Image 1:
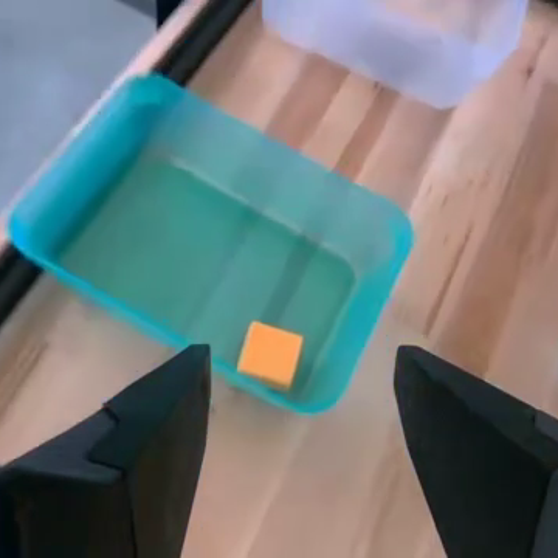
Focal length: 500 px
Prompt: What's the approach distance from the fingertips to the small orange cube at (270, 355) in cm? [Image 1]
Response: 15.1 cm.

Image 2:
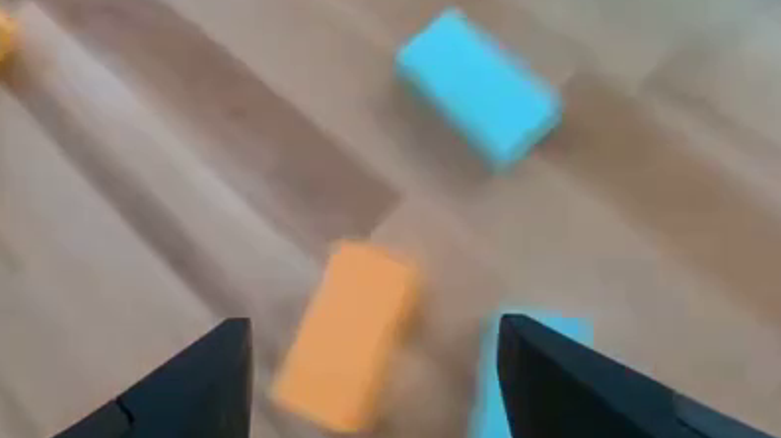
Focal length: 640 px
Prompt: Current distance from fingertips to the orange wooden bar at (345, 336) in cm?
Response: 11.0 cm.

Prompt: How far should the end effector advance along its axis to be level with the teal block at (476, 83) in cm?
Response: Roughly 15.1 cm ahead of the tips.

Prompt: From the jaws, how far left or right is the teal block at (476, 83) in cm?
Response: Something like 4.8 cm right.

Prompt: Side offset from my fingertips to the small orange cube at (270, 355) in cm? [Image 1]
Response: Around 0.8 cm left.

